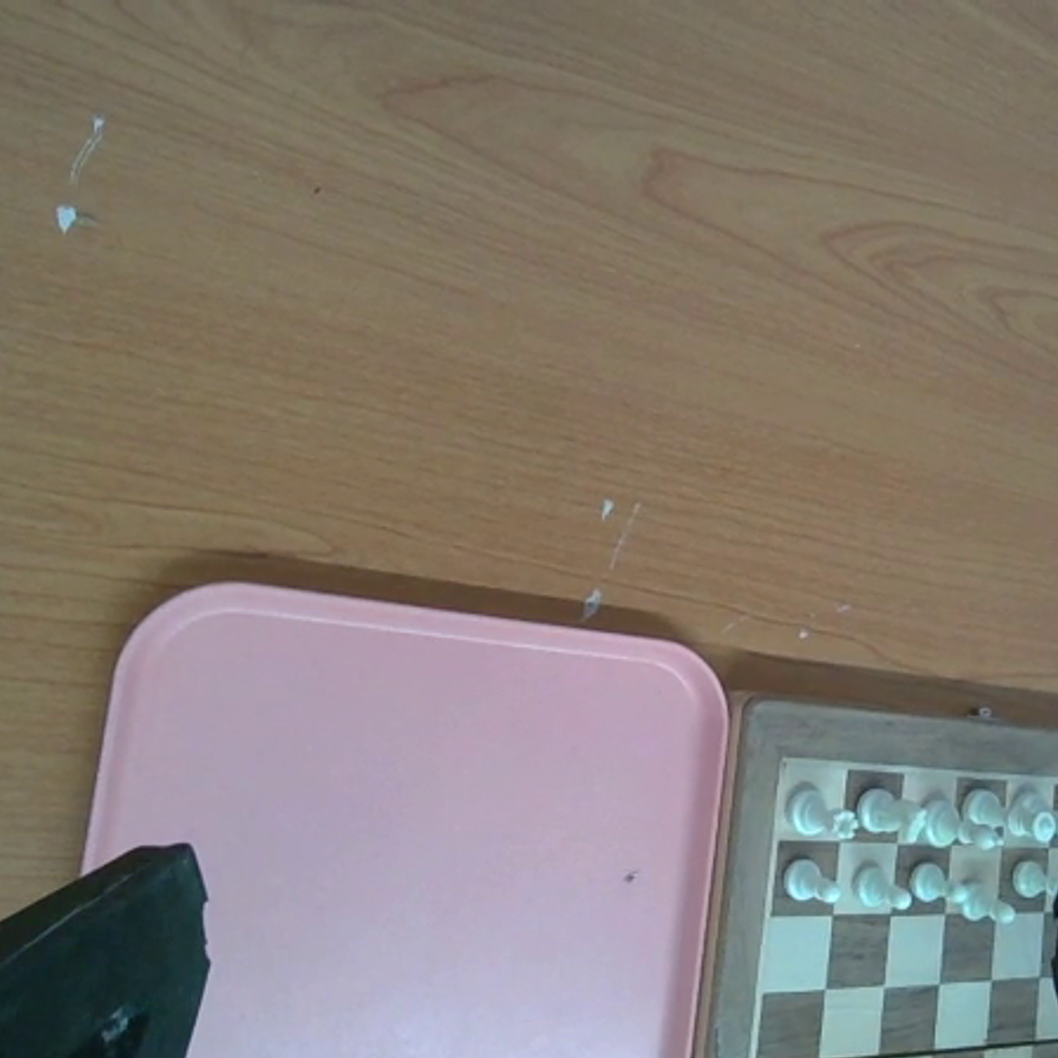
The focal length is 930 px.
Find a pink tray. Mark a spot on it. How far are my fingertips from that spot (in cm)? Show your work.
Where the fingertips would meet: at (630, 904), depth ≈ 9.5 cm
Pink tray: at (447, 815), depth ≈ 33.2 cm
Forward = object depth − fingertip depth = 33.2 − 9.5 = 23.7 cm
Right of the fingertips ≈ -6.4 cm
Down from the fingertips ≈ 5.4 cm
Straight-line distance = √(forward² + right² + down²) = √(23.7² + (-6.4)² + 5.4²) = 25.1 cm
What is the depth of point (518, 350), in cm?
34.9
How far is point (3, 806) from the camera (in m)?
0.277
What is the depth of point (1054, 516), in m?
0.468
